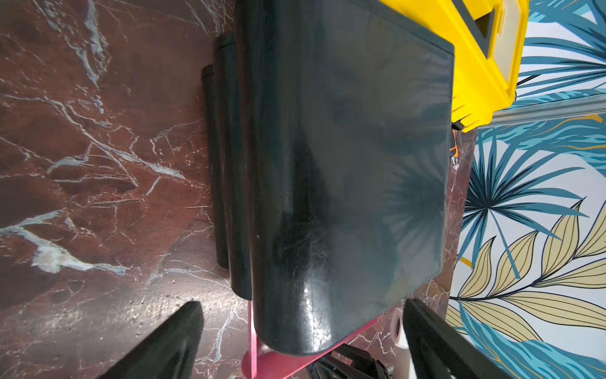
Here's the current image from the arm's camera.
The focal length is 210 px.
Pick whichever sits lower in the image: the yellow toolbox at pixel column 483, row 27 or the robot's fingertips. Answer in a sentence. In the image, the robot's fingertips appear lower than the yellow toolbox at pixel column 483, row 27.
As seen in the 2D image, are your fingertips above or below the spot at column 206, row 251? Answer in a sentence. The fingertips appear below the spot at column 206, row 251 in the 2D image.
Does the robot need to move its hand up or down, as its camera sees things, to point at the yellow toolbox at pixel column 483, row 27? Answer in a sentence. In my own camera frame, to point at the yellow toolbox at pixel column 483, row 27 I have to go up.
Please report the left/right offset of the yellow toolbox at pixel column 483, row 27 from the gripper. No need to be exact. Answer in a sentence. The lateral shift required before the jaws line up with the yellow toolbox at pixel column 483, row 27 is 20 centimeters right.
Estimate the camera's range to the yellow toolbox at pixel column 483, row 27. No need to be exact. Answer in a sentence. The camera sees the yellow toolbox at pixel column 483, row 27 at a depth of 24 centimeters.
